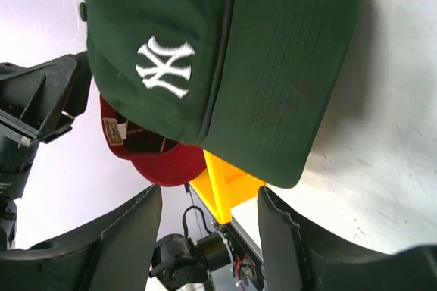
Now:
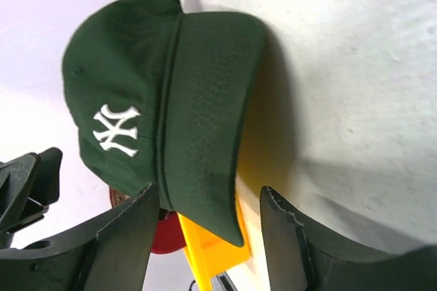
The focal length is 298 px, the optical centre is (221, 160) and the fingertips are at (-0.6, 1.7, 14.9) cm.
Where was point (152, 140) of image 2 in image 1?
[207, 83]
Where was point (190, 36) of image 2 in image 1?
out of view
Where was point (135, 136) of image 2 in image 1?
[188, 76]
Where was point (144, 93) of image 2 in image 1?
[201, 29]
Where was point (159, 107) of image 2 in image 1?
[218, 48]
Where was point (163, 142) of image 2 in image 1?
[218, 86]
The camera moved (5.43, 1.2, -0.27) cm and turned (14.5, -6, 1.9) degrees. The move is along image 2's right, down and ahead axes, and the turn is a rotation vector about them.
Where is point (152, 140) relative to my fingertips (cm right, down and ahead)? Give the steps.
Match in image 1: (207, 83)
Lens distortion: small
With the camera's turn undone = (207, 83) rotated by (-14.5, 6, -1.9) degrees = (237, 160)
Shift in x = 237 − 152 = 85 px
Pixels from centre = 237 − 221 = 16 px
Depth = (focal length × move right − pixels from centre × move ahead) ÷ shift = (298 × 5.43 − 16 × (-0.27)) ÷ 85 = (1618.14 − (-4.32)) ÷ 85 = 1622.46 ÷ 85 = 19.1 cm
Right of the camera = (x − centre x) × depth ÷ focal length = (152 − 221) × 19.1 ÷ 298 = -4.4 cm
Down from the camera = (y − centre y) × depth ÷ focal length = (140 − 160) × 19.1 ÷ 298 = -1.3 cm
Offset = (right, down, depth) − fingertips = (-4.4, -1.3, 19.1) − (-0.6, 1.7, 14.9) = (-3.8, -3.0, 4.2) cm
Would closing now pinch that exact spot? no
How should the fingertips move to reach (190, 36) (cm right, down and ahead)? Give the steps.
Match in image 1: out of view, so can't triangulate
Estimated depth ≈ 18.3 cm
Right of the camera = (x − centre x) × depth ÷ focal length = (190 − 221) × 18.3 ÷ 298 = -1.9 cm
Down from the camera = (y − centre y) × depth ÷ focal length = (36 − 160) × 18.3 ÷ 298 = -7.6 cm
Offset = (right, down, depth) − fingertips = (-1.9, -7.6, 18.3) − (-0.6, 1.7, 14.9) = (-1.3, -9.3, 3.4) cm
Would closing now pinch that exact spot? no
